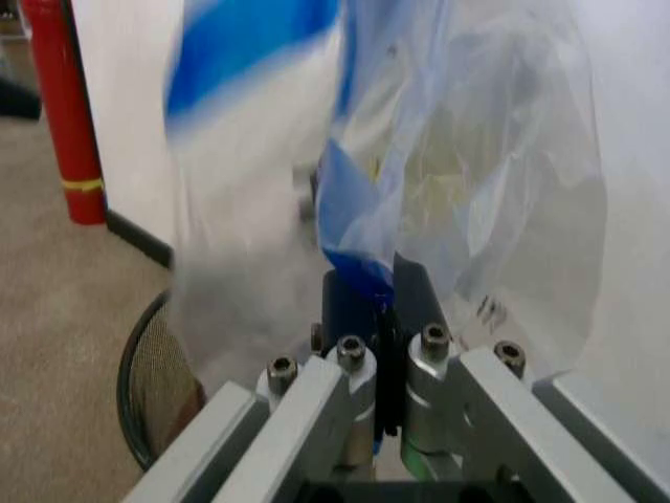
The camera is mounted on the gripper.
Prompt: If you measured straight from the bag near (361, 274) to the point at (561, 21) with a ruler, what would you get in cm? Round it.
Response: roughly 37 cm

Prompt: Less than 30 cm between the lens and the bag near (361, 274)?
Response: yes

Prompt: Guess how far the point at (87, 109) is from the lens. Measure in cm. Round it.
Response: roughly 87 cm

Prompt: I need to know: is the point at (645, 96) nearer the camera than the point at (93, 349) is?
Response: yes

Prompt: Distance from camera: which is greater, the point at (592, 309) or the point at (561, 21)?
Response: the point at (592, 309)

